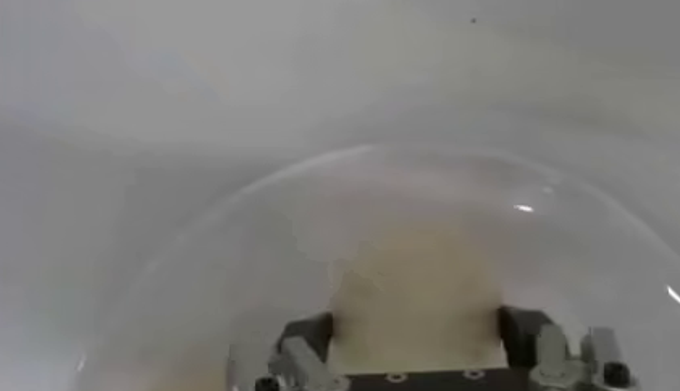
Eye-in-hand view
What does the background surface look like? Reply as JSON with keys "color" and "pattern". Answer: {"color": "whitish grey", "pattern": "plain"}
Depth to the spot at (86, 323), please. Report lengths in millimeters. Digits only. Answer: 252
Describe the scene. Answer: A blurry close-up shows a pale beige object between the two fingers of a gripper. Behind it is a clear, round-edged item with a few bright reflections. The background is plain and whitish grey.
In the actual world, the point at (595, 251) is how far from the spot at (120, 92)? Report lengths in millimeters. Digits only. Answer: 243
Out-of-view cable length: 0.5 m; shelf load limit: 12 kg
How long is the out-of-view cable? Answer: 0.5 m
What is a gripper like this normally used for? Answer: It is used for grasping and moving objects.
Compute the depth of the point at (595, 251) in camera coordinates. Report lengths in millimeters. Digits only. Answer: 250
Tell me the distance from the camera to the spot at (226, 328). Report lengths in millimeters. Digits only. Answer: 248
